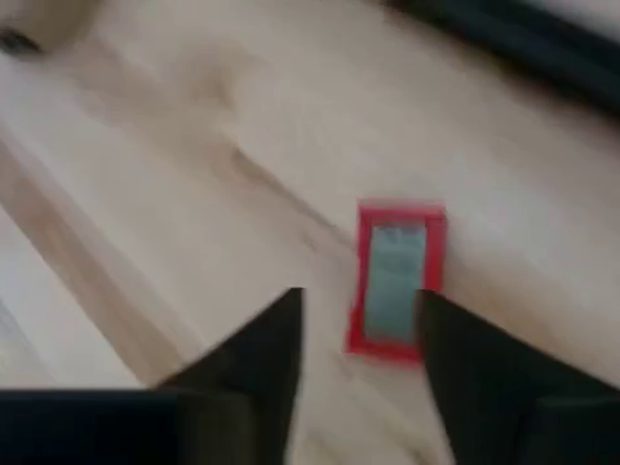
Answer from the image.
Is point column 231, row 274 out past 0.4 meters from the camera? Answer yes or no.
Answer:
No
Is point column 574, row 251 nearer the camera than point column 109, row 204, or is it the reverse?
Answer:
Point column 574, row 251
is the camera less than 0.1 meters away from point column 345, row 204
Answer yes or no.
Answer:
No
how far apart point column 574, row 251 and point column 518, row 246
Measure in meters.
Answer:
0.019 meters
